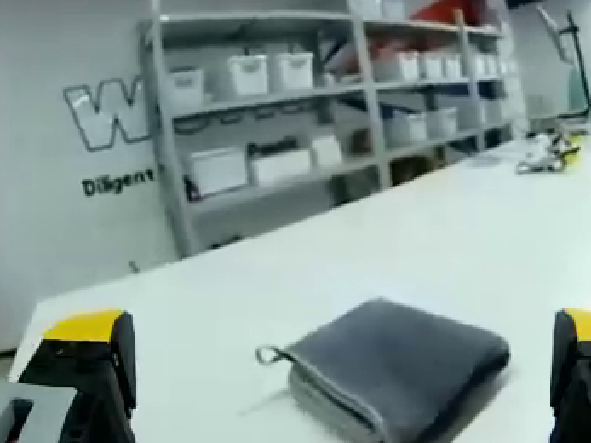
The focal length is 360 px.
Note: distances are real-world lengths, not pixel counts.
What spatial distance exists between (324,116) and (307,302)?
2882 mm

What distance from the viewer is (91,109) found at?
87.12 inches

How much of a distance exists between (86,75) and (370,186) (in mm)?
2658

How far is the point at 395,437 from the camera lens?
243mm

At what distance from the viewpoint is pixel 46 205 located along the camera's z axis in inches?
82.74

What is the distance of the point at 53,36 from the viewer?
195.1cm

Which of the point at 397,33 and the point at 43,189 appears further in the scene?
the point at 397,33

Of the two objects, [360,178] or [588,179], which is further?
[360,178]

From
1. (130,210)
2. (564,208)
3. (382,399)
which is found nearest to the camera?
(382,399)

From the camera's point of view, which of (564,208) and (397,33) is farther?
(397,33)

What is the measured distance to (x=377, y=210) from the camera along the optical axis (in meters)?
1.054

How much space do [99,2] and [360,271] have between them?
2733 millimetres

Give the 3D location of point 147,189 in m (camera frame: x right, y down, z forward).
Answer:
(-1.087, -0.195, 2.510)

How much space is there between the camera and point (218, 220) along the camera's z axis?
2.788 meters

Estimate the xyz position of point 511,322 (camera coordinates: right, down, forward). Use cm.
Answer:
(26.7, 14.1, 39.3)

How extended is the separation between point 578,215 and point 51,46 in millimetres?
2982

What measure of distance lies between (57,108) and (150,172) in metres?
0.858

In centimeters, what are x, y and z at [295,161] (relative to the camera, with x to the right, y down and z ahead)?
(-0.2, -44.7, 268.2)

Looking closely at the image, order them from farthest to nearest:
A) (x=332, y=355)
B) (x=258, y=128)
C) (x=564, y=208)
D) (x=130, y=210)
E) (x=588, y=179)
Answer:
(x=258, y=128)
(x=130, y=210)
(x=588, y=179)
(x=564, y=208)
(x=332, y=355)

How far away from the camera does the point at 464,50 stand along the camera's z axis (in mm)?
3259

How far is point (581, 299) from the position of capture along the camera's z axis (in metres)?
0.371

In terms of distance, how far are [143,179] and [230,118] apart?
2.766 ft

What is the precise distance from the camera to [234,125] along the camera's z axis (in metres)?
2.798
